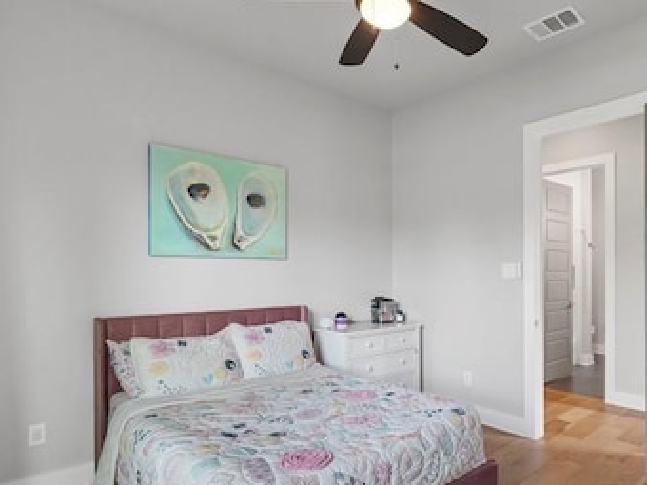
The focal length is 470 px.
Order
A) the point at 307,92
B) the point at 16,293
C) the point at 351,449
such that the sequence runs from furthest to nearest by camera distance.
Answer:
the point at 307,92, the point at 16,293, the point at 351,449

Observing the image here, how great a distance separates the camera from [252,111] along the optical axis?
12.6 feet

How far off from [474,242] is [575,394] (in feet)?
7.01

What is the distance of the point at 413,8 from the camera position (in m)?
2.07

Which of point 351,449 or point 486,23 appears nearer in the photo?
point 351,449

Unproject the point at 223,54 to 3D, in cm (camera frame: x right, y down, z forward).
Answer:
(-67, -135, 373)

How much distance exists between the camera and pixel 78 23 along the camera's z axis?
10.6 feet

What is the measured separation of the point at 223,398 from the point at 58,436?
1.05 metres

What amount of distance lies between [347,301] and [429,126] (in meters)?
1.79

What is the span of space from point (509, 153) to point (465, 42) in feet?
5.29

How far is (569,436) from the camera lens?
328cm

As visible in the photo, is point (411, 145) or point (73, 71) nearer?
point (73, 71)

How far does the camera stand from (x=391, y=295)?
15.1 feet

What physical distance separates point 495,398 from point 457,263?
119 centimetres

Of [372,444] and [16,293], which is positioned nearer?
[372,444]

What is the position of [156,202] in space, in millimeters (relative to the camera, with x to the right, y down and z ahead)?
(-1032, -241, 3337)

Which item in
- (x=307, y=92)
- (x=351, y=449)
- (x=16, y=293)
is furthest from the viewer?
(x=307, y=92)

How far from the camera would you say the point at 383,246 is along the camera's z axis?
4.59 m

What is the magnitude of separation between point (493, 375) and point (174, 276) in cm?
255

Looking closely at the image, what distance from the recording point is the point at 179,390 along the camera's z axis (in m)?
2.86

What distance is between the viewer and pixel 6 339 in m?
2.88

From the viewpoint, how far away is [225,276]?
3.62m

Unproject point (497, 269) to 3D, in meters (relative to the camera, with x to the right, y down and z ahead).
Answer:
(1.45, 0.22, 3.65)
